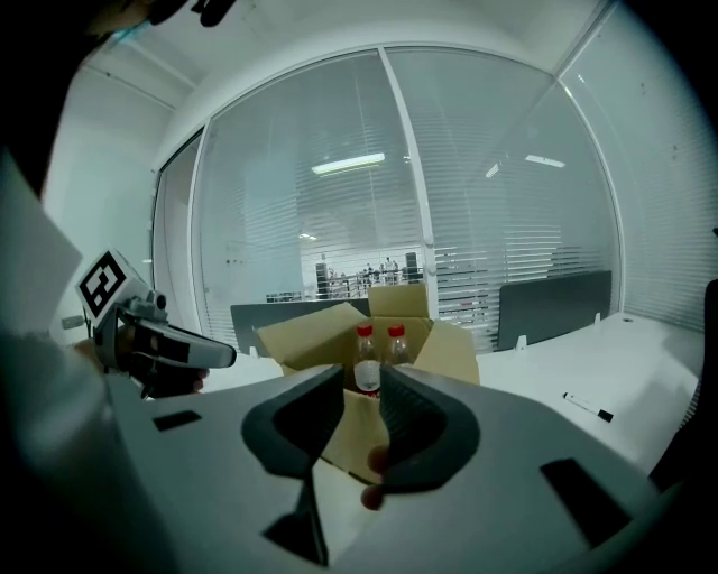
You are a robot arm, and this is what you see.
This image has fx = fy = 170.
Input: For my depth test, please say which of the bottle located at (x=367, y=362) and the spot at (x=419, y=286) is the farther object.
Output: spot at (x=419, y=286)
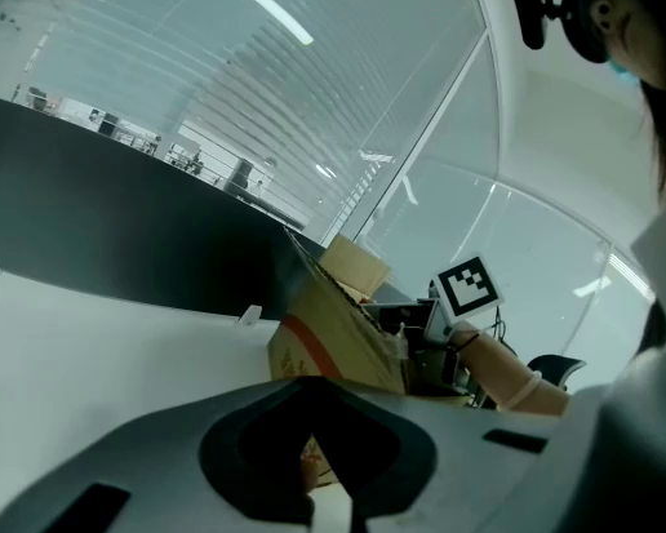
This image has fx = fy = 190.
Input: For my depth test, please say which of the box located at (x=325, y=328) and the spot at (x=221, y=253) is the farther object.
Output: spot at (x=221, y=253)
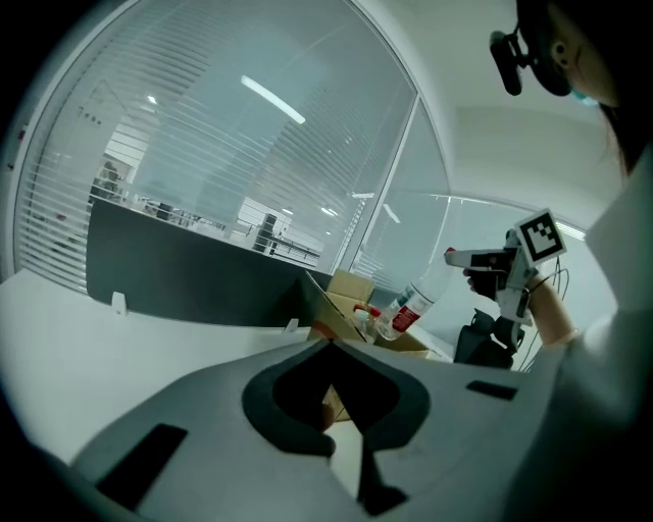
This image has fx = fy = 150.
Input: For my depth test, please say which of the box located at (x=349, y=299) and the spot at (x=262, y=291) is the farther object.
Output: box located at (x=349, y=299)
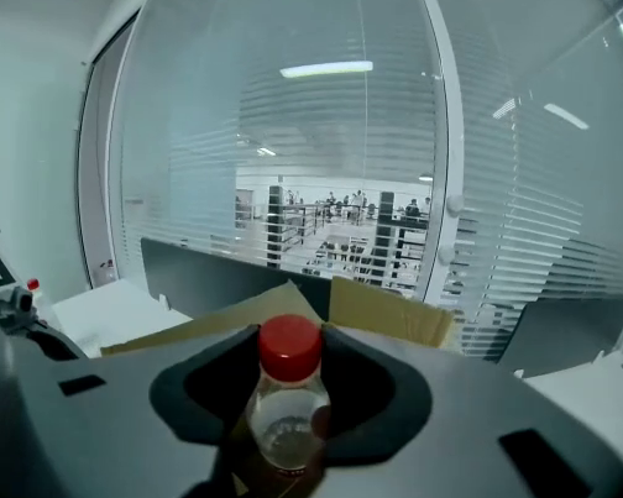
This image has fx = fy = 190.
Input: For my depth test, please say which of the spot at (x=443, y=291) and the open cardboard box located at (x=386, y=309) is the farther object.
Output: spot at (x=443, y=291)
